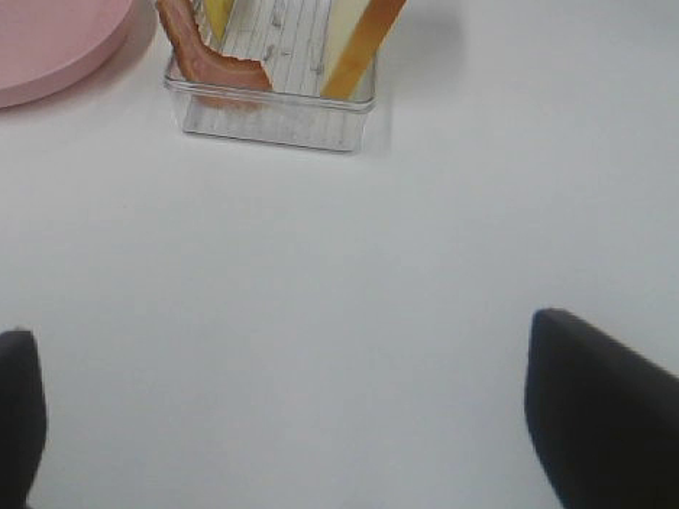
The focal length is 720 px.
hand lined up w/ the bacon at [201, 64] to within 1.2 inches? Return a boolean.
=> false
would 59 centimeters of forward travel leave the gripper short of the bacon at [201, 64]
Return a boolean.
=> false
